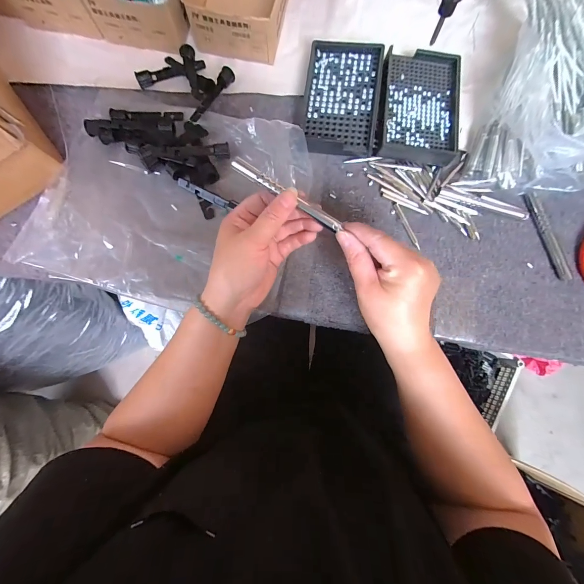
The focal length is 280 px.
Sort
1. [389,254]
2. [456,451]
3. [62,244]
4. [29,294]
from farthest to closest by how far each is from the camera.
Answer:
[29,294]
[62,244]
[456,451]
[389,254]

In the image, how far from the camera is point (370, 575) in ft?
1.086

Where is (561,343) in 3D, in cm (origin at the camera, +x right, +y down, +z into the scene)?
(31.0, 6.0, 32.3)

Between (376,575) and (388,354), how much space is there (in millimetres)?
284

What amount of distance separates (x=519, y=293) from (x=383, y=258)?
21.7 centimetres

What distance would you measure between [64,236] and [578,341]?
1.951 ft

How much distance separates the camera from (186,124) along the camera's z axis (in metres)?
0.346

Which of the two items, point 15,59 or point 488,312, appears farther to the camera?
point 15,59

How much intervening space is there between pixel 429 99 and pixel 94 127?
1.327ft

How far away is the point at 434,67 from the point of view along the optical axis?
1.143 feet

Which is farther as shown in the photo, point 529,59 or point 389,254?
point 529,59

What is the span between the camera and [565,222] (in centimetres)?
34.3

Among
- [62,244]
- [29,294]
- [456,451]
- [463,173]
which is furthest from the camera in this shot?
[29,294]

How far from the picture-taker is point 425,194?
0.336 metres

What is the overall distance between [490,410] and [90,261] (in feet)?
3.382

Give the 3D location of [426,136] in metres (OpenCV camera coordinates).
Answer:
(0.161, -0.185, 0.335)

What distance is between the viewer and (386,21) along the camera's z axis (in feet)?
1.233

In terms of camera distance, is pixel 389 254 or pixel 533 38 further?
pixel 533 38

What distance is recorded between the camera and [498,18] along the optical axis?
38.0 centimetres

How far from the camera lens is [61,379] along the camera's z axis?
0.767 metres

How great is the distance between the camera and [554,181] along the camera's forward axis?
32.8cm

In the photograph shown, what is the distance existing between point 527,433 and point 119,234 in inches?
48.39

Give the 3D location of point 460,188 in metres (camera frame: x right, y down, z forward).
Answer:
(0.202, -0.125, 0.337)
